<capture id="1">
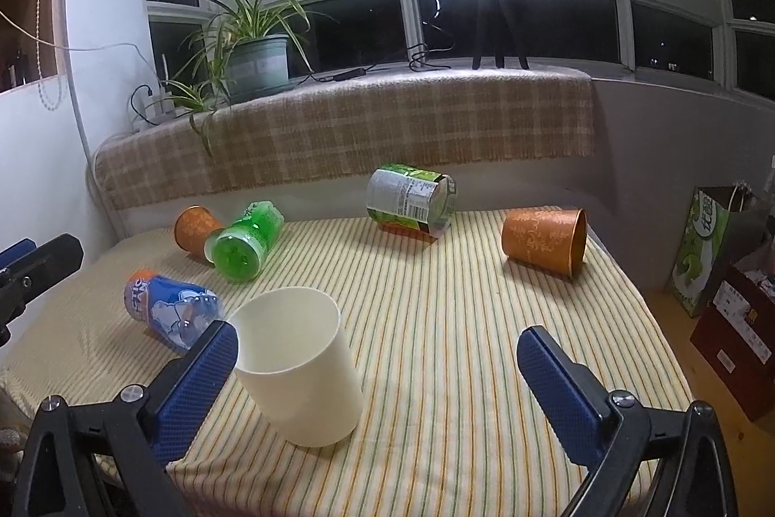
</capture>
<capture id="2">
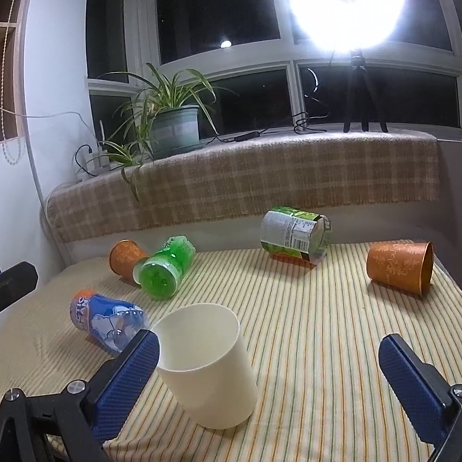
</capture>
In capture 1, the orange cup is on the right.
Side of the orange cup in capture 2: right.
